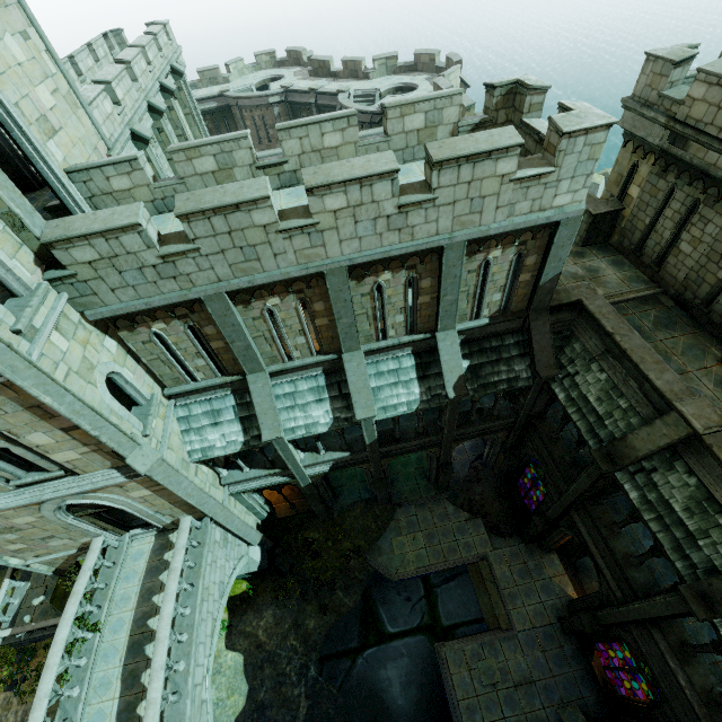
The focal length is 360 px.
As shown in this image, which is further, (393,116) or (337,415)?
(337,415)

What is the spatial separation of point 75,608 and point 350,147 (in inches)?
629

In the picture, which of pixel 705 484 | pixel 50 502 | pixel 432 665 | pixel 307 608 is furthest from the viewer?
pixel 307 608

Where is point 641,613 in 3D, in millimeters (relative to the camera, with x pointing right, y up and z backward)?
(8148, -7328, -10492)

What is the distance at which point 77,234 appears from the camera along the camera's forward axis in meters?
7.48

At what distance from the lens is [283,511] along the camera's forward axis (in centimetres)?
1906

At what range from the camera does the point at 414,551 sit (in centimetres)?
1794

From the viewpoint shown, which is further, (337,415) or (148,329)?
(337,415)

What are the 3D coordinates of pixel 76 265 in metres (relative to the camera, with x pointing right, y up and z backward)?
(-6.32, 2.12, -8.02)

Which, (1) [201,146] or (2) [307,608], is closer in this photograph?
(1) [201,146]

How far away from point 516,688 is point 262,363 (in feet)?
53.7

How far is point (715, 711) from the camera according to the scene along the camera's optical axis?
9234mm

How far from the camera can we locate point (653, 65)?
11305 millimetres

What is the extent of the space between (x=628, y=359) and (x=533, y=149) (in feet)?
22.1

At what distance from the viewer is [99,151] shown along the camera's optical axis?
11.5 meters

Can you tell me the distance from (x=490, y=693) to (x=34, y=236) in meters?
21.2

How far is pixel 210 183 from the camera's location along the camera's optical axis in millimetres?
10430

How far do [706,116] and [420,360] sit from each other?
34.6 feet

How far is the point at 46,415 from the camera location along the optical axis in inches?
321

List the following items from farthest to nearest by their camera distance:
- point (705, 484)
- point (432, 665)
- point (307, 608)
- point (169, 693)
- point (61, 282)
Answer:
point (307, 608) → point (432, 665) → point (169, 693) → point (705, 484) → point (61, 282)

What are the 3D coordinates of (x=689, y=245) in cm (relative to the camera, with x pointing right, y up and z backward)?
(1060, 373, -1163)

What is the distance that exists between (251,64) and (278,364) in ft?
141

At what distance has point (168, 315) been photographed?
9734 millimetres
